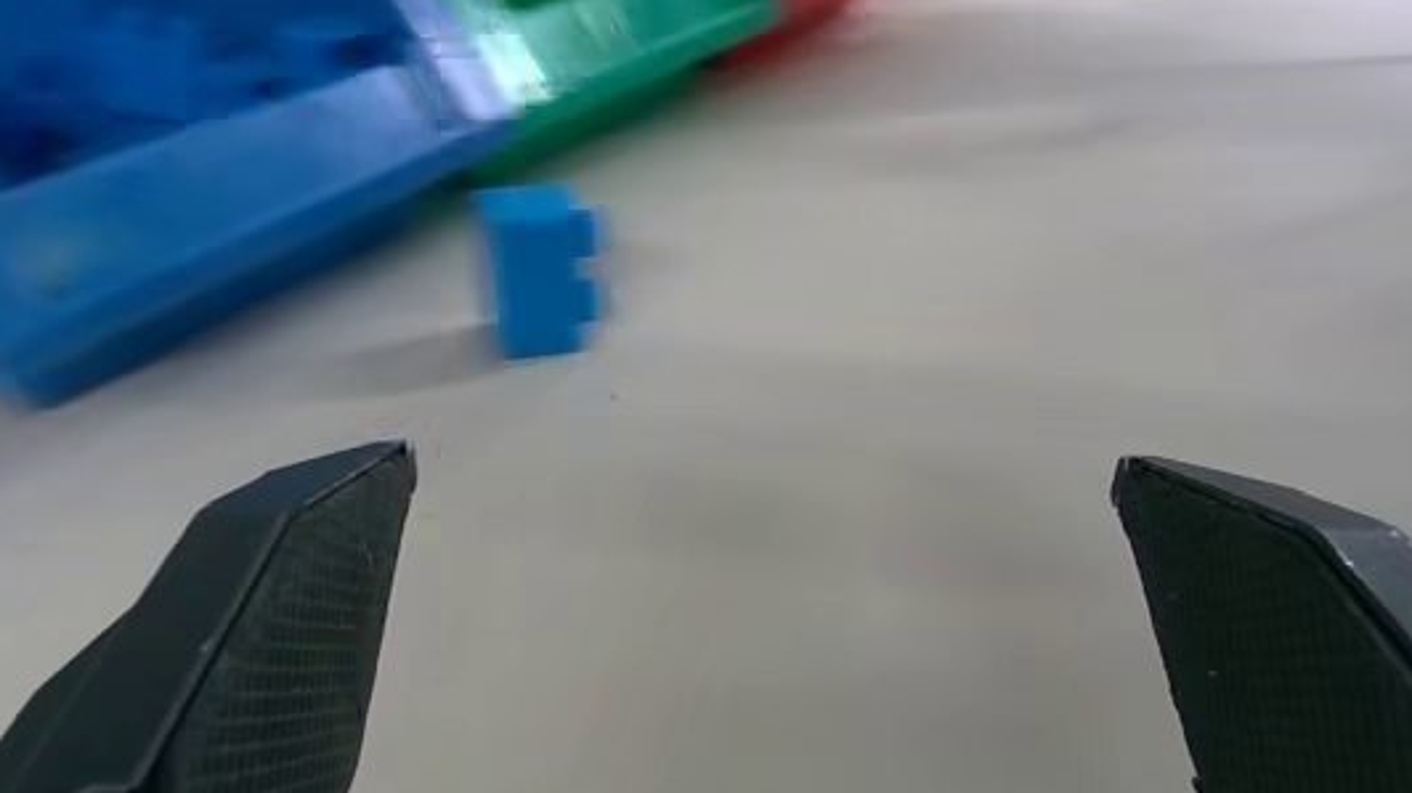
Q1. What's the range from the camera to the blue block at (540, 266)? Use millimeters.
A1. 210

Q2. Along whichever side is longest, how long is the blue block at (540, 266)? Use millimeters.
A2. 35

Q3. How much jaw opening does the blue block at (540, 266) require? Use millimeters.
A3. 22

